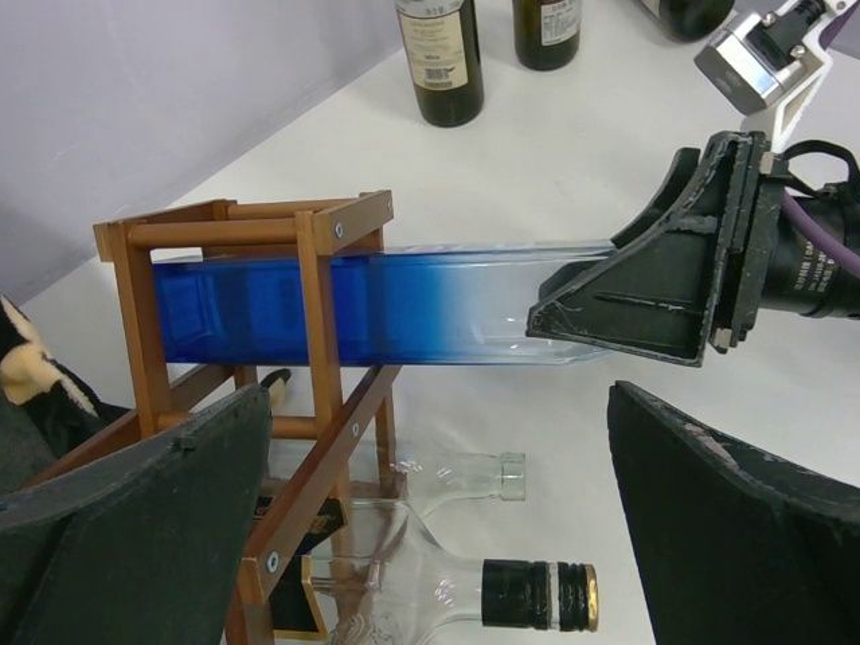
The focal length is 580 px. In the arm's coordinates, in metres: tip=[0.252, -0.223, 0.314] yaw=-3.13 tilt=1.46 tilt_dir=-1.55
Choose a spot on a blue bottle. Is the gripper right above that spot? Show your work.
Blue bottle: pixel (433, 301)
Spot straight below the gripper: (511, 583)
Error right in the picture ≈ -0.023 m
Error up in the picture ≈ 0.117 m
Picture right, in the arm's axes = (cos(yaw), sin(yaw)) = (cos(-3.13), sin(-3.13)) = (-1.000, -0.012)
Picture up, in the arm's axes = (-sin(yaw), cos(yaw)) = (0.012, -1.000)
Move = error right · picture right + error up · picture up = -0.023 · (-1.000, -0.012) + 0.117 · (0.012, -1.000) = (0.024, -0.117) m
Goal = tip + move = (0.252, -0.223) + (0.024, -0.117) = (0.276, -0.340) m
Distance to move = √(0.024² + (-0.117)²) = 0.119 m
Lined up (within 0.02 m)? 0.119 ≥ 0.02, so no
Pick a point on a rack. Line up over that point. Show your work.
Rack: pixel (323, 229)
Spot straight below the gripper: (511, 583)
Error right in the picture ≈ -0.066 m
Error up in the picture ≈ 0.125 m
Picture right, in the arm's axes = (cos(yaw), sin(yaw)) = (cos(-3.13), sin(-3.13)) = (-1.000, -0.012)
Picture up, in the arm's axes = (-sin(yaw), cos(yaw)) = (0.012, -1.000)
Move = error right · picture right + error up · picture up = -0.066 · (-1.000, -0.012) + 0.125 · (0.012, -1.000) = (0.068, -0.124) m
Goal = tip + move = (0.252, -0.223) + (0.068, -0.124) = (0.320, -0.347) m
Distance to move = √(0.068² + (-0.124)²) = 0.141 m
Lined up before the move (within 0.02 m)? 0.141 ≥ 0.02, so no
